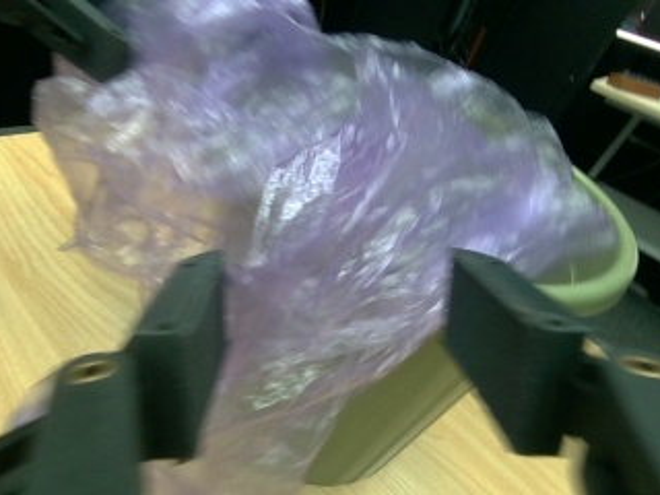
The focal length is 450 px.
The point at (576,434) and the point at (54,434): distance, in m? ~0.074 m
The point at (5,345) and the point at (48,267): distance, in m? ~0.078 m
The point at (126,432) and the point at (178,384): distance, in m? ~0.017 m
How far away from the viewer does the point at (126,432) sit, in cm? The depth is 5.1 cm.
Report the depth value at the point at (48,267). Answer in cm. It's roughly 34.0 cm from the lens.
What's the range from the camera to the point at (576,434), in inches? I'd estimate 2.8 in.
